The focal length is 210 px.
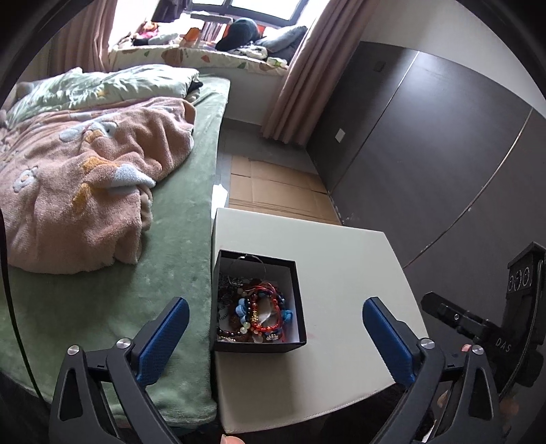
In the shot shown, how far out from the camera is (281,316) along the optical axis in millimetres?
243

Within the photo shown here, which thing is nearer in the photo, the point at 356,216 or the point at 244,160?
the point at 356,216

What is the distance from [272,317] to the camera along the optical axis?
0.24 meters

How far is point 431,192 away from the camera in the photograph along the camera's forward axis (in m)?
0.68

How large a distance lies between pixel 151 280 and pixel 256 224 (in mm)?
210

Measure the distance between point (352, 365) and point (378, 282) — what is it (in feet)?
0.65

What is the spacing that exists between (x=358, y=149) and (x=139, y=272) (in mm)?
1287

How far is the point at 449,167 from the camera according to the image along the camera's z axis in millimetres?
586

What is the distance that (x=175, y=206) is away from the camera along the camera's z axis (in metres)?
0.34

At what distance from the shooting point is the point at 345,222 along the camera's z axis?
123.1 centimetres

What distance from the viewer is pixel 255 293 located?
25.7 cm

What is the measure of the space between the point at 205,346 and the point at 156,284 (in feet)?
0.34

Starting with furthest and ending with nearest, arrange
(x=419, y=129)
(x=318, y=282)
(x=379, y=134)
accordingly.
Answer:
(x=379, y=134) → (x=419, y=129) → (x=318, y=282)

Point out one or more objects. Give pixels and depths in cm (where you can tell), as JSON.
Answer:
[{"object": "pink blanket", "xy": [85, 178]}, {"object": "cream table", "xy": [341, 273], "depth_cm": 38.4}, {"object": "small black box", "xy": [297, 301], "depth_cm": 25.1}, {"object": "bed", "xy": [184, 239], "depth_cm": 31.0}, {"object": "dark wall panel", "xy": [444, 154], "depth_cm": 60.4}]

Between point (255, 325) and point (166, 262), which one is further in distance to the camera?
point (166, 262)

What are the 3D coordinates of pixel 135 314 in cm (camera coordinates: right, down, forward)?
(-17.5, 9.7, 21.0)

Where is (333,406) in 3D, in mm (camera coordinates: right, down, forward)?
(81, 234, 212)

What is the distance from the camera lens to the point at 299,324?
232 millimetres
